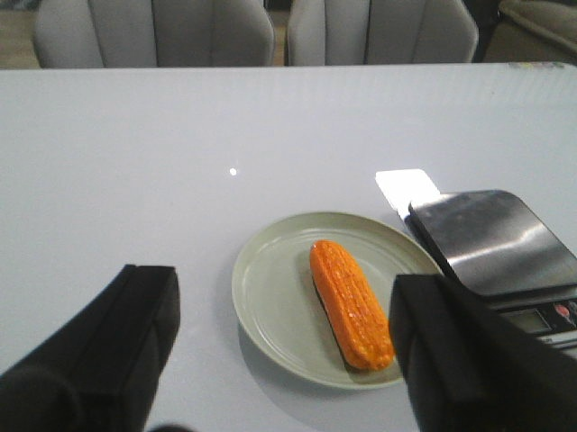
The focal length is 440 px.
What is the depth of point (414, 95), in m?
0.777
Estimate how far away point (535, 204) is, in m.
0.561
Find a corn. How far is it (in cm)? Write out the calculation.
Location: (351, 303)
Endpoints: (326, 240), (377, 370)
Span in the image = √((377 - 326)² + (370 - 240)²) = 140 px
Actual span ≈ 12.6 cm
Depth = focal length · actual span / span in the image = 440 · 12.6 / 140 = 39.6 cm
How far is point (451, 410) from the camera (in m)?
0.074
